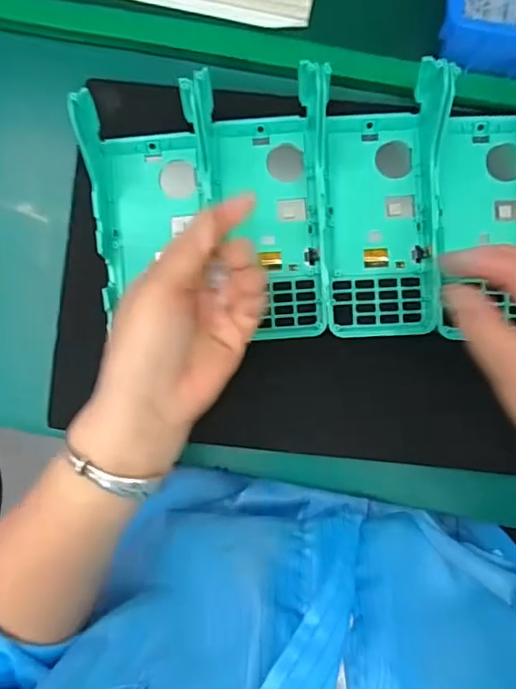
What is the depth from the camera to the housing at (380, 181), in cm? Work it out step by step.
Edges: (422, 59), (401, 336)
Real size across the view ≈ 18.3 cm
Size in the image = √((422 - 401)² + (336 - 59)²) = 278 px
Focal length ≈ 530 px
Depth = focal length × real size / size in the image = 530 × 18.3 / 278 = 34.9 cm
